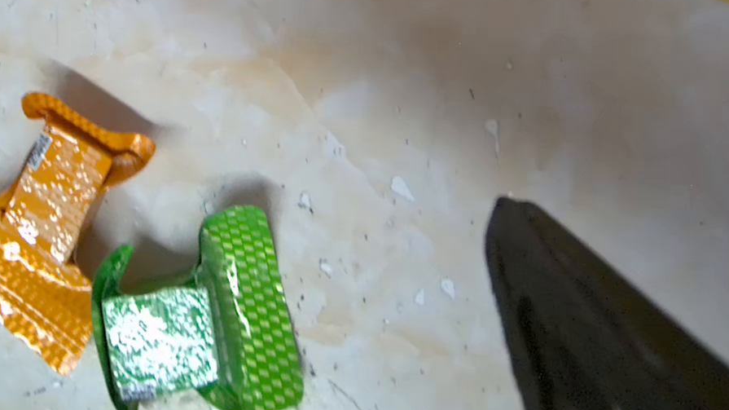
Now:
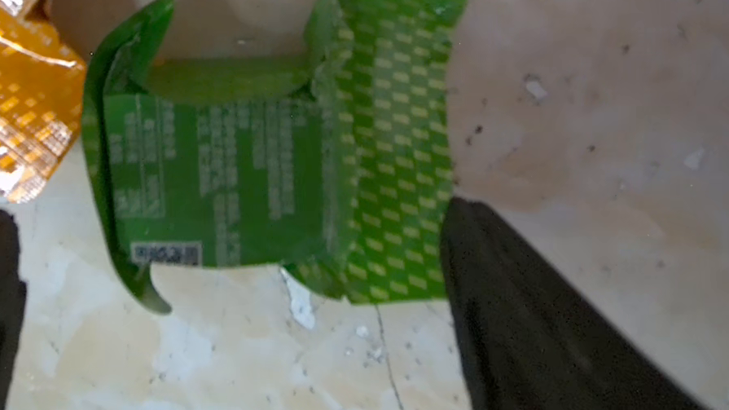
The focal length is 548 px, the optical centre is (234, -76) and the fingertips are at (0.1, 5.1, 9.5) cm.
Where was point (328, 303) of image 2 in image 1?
out of view
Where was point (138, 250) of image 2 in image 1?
[124, 390]
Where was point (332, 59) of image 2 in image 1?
[214, 266]
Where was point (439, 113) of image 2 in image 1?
[279, 291]
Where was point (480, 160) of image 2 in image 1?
[306, 317]
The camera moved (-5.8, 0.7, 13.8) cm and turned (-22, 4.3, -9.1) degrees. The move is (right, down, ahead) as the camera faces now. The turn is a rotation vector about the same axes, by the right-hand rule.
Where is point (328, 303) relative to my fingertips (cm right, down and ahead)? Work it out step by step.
Match in image 1: out of view, so can't triangulate
Depth ≈ 12.4 cm
Right of the camera ≈ 2.1 cm
Down from the camera ≈ 8.0 cm
From the fingertips = (right, down, depth) − fingertips = (2.1, 8.0, 12.4) − (0.1, 5.1, 9.5) = (2.0, 2.9, 2.9) cm
If I closed now, would that point be between the fingertips? no
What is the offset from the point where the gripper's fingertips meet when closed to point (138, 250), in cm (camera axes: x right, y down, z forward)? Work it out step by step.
Match in image 1: (124, 390)
Lens distortion: small, but non-square pixels can throw off triangulation
Depth ≈ 10.2 cm
Right of the camera ≈ -1.8 cm
Down from the camera ≈ 5.7 cm
From the fingertips = (right, down, depth) − fingertips = (-1.8, 5.7, 10.2) − (0.1, 5.1, 9.5) = (-1.9, 0.6, 0.7) cm
If I closed now, would that point be between the fingertips? yes
